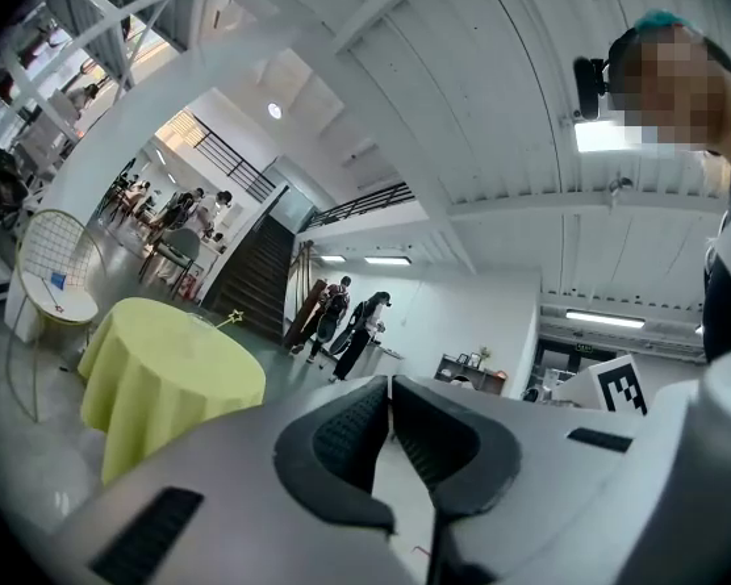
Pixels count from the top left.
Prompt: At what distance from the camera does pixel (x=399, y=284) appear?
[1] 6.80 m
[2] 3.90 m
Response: 2

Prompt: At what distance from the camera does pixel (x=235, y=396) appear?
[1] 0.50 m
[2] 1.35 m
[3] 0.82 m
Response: 1

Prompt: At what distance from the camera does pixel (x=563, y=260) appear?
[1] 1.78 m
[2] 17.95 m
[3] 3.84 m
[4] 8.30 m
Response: 1

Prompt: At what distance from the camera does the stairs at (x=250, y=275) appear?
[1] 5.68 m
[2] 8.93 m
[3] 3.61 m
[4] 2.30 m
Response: 3

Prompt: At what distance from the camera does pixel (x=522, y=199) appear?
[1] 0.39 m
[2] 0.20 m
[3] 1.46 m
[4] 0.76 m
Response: 3

